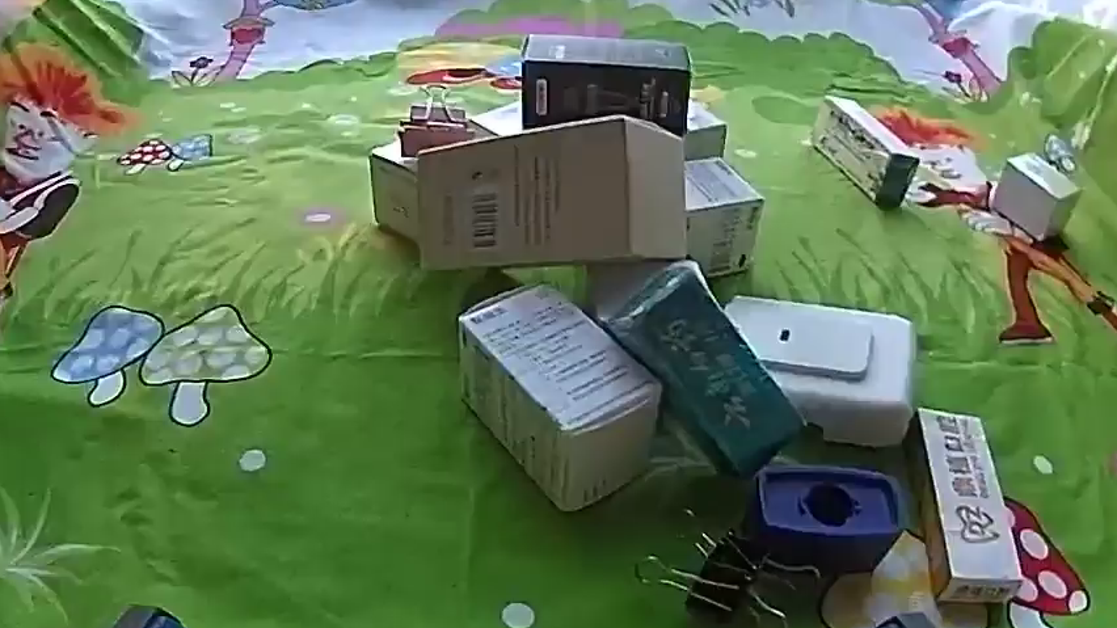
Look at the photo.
Input: Of the two sideways gaps around the blue holder located at (x=830, y=517), is the gap to the left border the larger one?
Output: Yes
Input: Placing a thin print of this photo face down on a lightbox and looking down through the paper, which side would the green cartoon cloth located at (x=279, y=523) appear on: right or left?
Output: Right
Input: Of the two upright gridlines in a rule-of-thirds overlay, which one, right or left, is more distant from the green cartoon cloth located at (x=279, y=523)?
Output: Right
